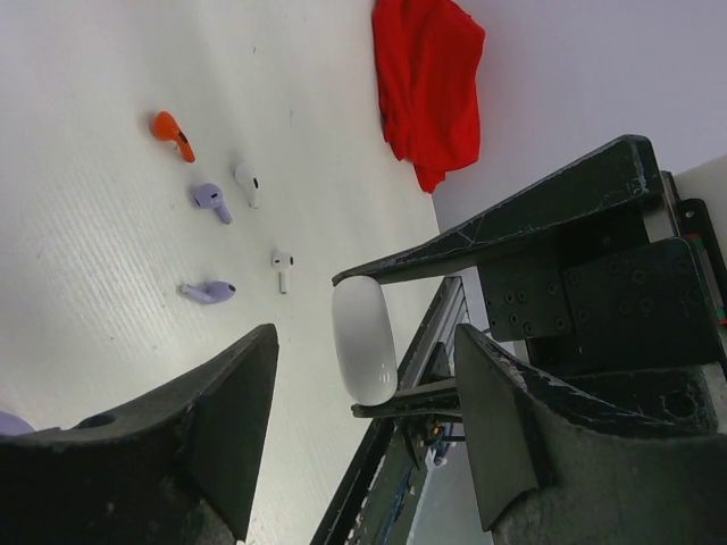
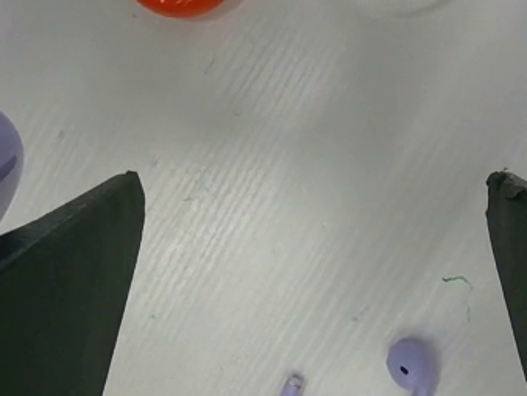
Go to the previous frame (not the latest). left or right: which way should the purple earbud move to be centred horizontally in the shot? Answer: Right.
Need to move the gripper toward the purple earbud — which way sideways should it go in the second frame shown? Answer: Right.
